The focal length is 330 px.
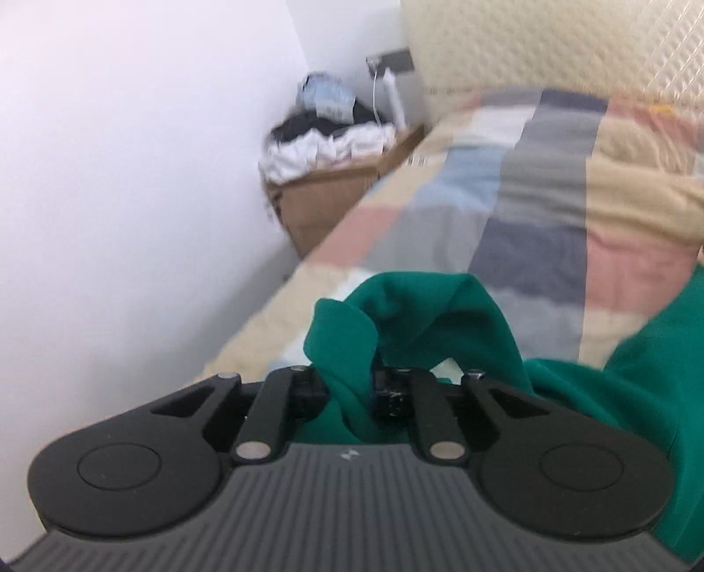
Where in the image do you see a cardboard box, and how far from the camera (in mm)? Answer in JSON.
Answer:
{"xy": [326, 198], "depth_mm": 988}

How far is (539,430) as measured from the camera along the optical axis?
0.060 metres

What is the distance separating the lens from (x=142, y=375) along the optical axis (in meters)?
0.754

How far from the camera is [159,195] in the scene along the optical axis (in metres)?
0.764

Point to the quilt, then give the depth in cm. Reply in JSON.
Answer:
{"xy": [550, 211], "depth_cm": 48.8}

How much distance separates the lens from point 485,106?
0.737m

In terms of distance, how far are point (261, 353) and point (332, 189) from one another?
64.7 centimetres

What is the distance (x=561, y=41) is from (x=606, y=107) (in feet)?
1.011

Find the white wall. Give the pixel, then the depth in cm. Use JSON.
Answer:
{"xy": [132, 176], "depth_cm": 68.2}

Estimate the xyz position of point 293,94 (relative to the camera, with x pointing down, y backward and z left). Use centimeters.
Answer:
(-70.2, -110.1, 22.4)

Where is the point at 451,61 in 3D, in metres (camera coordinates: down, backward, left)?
(-0.689, -0.840, -0.312)

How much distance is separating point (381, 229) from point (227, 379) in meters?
0.518

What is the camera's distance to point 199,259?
90.0 centimetres

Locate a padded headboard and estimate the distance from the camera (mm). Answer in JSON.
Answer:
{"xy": [550, 49], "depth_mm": 653}

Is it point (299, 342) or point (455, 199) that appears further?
point (455, 199)

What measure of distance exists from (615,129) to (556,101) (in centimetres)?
17.4

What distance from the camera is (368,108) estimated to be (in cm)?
108.0

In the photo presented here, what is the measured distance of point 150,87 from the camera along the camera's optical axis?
2.143 ft

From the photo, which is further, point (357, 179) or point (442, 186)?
point (357, 179)

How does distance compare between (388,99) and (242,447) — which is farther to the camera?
(388,99)

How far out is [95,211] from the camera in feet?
1.999
